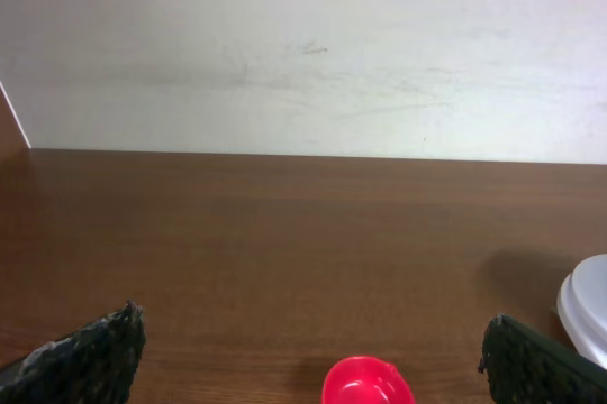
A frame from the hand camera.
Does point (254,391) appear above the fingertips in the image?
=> No.
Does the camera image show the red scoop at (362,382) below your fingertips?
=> Yes.
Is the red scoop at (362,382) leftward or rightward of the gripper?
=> For the red scoop at (362,382), it's right.
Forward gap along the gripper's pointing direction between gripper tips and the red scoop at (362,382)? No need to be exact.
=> Something like 0.10 m.
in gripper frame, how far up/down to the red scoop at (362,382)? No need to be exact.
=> You'd move 0.15 m down.
